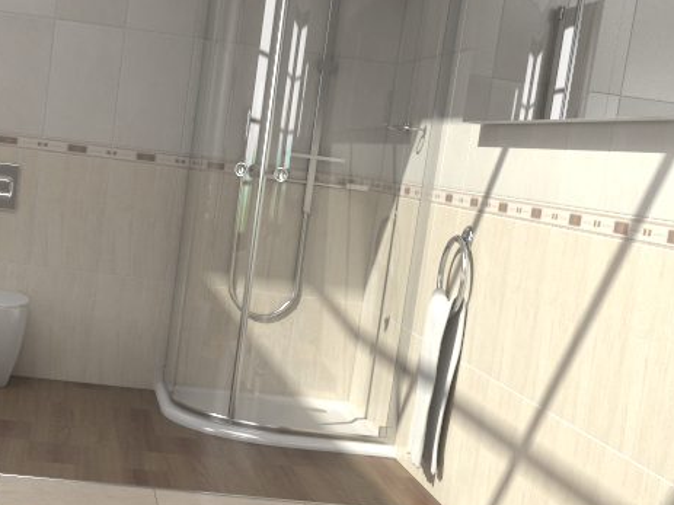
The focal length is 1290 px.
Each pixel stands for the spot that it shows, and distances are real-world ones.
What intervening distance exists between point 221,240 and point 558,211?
1.68 meters

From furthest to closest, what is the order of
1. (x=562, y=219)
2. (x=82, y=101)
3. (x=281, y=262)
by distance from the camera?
1. (x=82, y=101)
2. (x=281, y=262)
3. (x=562, y=219)

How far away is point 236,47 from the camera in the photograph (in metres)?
5.07

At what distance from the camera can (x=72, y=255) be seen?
5661 millimetres

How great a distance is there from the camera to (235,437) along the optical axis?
5.01 meters

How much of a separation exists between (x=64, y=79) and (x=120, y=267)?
0.85 m

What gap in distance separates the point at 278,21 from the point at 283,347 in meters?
1.24

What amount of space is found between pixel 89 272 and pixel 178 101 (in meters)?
0.85

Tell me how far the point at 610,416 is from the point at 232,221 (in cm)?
215

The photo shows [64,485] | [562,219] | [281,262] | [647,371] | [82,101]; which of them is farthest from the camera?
[82,101]

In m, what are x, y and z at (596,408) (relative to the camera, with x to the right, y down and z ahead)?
(0.66, 0.40, 3.36)

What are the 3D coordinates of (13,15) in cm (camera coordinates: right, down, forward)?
(-138, -102, 552)

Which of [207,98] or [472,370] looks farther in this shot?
[207,98]

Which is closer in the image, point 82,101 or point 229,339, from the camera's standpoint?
point 229,339

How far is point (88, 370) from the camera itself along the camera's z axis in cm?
572

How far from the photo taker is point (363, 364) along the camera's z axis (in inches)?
200

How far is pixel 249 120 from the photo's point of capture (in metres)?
5.01

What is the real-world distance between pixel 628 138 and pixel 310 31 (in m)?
1.83

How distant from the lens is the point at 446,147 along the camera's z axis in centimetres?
496

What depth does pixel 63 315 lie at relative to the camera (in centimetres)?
568

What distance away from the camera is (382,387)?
16.7 feet

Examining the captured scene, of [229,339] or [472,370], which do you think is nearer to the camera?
[472,370]

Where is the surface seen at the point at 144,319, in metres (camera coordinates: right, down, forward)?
(-0.86, 0.30, 5.75)
